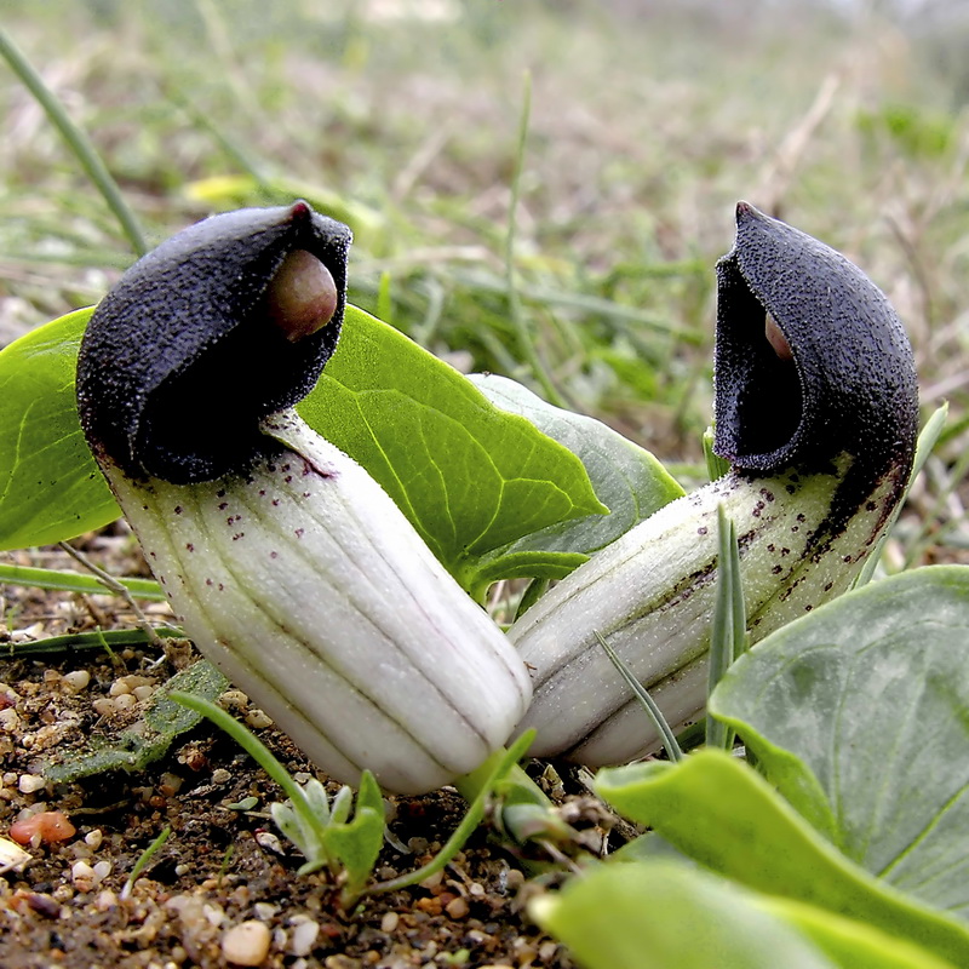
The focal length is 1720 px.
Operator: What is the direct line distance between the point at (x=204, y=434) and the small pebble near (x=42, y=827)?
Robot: Roughly 31 millimeters.
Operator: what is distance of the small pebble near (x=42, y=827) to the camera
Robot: Roughly 125 millimeters.
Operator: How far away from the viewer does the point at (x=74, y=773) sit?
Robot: Roughly 125 millimeters.
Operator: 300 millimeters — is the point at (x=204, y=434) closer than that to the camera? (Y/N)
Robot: Y.
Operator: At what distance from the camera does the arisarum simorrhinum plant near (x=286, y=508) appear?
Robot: Roughly 123 millimeters.
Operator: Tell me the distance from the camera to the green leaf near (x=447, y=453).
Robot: Roughly 131 millimeters.
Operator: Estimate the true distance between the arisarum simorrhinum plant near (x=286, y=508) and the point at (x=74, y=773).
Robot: Roughly 25 millimeters.
